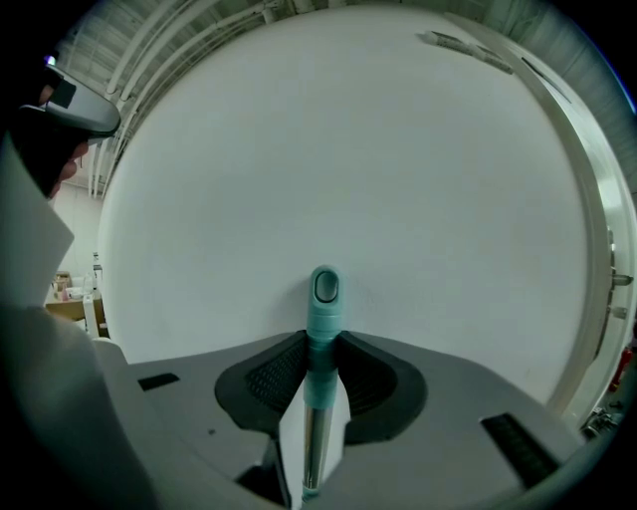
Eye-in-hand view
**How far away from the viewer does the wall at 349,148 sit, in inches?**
~4.4 inches.

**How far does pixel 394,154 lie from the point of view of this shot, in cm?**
~10.5 centimeters.

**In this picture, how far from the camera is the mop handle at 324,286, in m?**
~0.103 meters.

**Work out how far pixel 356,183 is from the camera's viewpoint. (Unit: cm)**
~11.1 centimeters.

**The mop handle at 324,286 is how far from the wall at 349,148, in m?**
~0.116 meters.

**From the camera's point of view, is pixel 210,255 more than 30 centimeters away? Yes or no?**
No.

